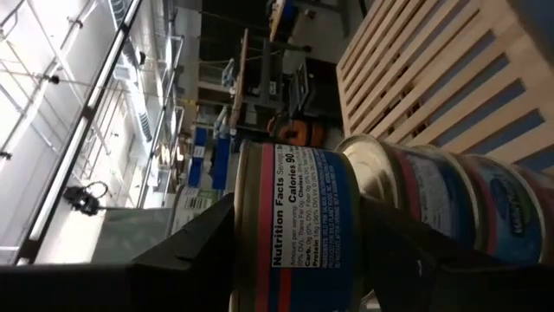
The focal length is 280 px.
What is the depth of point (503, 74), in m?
0.208
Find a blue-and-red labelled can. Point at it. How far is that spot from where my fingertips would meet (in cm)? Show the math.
Where the fingertips would meet: at (304, 207), depth ≈ 11.0 cm
Blue-and-red labelled can: at (297, 194), depth ≈ 8.9 cm
Forward = object depth - fingertip depth = 8.9 - 11.0 = -2.1 cm
Right of the fingertips ≈ -0.4 cm
Down from the fingertips ≈ -0.8 cm
Distance = sqrt(forward^2 + right^2 + down^2) = sqrt((-2.1)^2 + (-0.4)^2 + (-0.8)^2) = 2.3 cm
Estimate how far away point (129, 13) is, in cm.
367.0
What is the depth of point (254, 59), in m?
3.460
